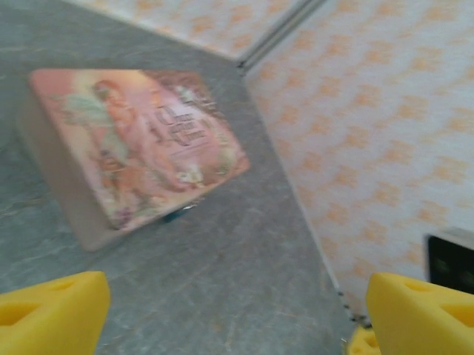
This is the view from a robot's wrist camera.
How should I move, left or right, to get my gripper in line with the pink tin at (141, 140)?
For the pink tin, it's left.
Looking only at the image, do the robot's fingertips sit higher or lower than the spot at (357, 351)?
In the image, the robot's fingertips appear higher than the spot at (357, 351).
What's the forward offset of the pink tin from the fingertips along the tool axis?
Estimated 23.9 cm.
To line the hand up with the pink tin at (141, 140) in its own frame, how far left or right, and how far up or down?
Move 10.8 cm to the left and 3.2 cm down.
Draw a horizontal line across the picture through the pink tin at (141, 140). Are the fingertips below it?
Yes.
